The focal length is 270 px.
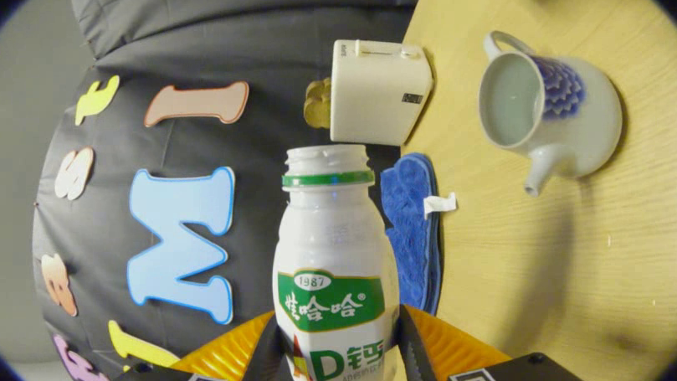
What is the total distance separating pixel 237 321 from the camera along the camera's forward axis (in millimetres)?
487

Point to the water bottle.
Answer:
[335, 284]

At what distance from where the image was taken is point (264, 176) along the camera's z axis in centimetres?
56.2

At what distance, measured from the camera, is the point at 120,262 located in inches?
19.81

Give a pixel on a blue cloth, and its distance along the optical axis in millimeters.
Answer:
[412, 234], 377 millimeters

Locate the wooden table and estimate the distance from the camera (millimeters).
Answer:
(551, 267), 146 millimeters

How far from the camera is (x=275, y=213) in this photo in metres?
0.544

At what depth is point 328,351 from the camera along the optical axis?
9.2 centimetres

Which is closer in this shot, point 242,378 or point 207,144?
point 242,378

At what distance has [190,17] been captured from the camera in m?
0.538

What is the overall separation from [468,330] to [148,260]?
0.663 m

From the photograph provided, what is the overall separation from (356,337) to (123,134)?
0.843 metres

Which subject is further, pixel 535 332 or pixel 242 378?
pixel 535 332

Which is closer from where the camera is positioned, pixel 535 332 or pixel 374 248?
pixel 374 248

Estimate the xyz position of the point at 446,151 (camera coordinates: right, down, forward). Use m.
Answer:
(0.156, -0.065, 0.361)

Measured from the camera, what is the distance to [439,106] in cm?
38.2

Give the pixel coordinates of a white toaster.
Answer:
[376,90]

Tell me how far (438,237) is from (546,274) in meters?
0.212

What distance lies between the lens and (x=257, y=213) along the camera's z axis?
0.542m

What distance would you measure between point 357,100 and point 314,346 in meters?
0.401

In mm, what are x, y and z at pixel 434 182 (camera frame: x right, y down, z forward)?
(148, -15, 393)

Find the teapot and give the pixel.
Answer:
(547, 112)
